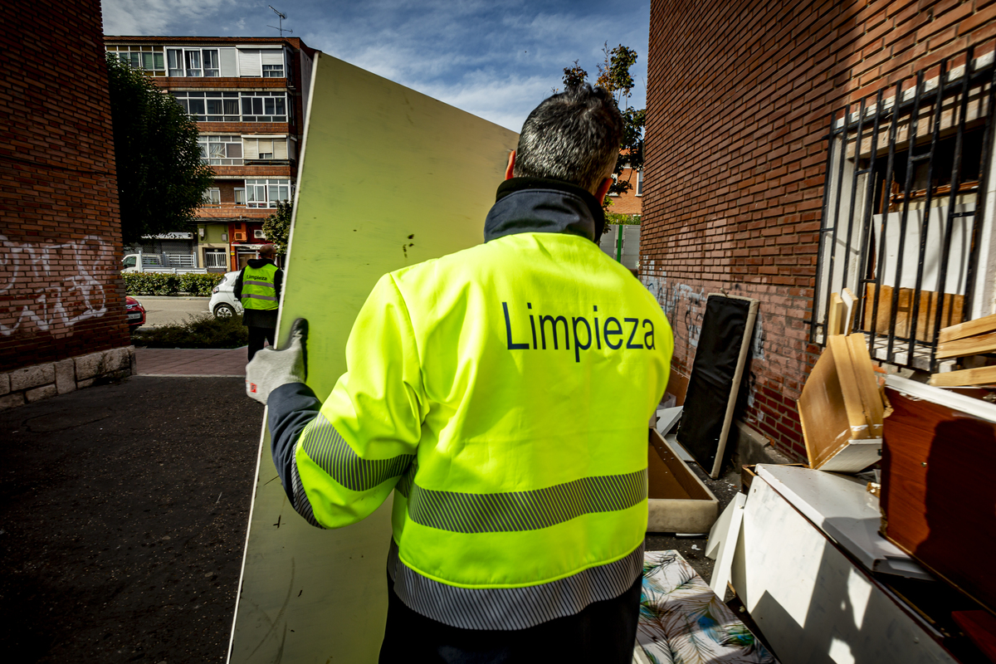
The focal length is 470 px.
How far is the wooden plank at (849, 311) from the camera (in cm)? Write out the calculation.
Edge pixels: (847, 287), (847, 334)
True span ≈ 26.7 cm
Apparent span = 334 - 287 = 47 px
Distance = focal length × true span / apparent span = 470 × 26.7 / 47 = 267.0 cm
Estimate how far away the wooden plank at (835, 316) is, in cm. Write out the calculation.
Edge pixels: (838, 293), (834, 335)
True span ≈ 24.0 cm
Apparent span = √((838 - 834)² + (335 - 293)²) = 42 px
Distance = focal length × true span / apparent span = 470 × 24.0 / 42 = 268.6 cm
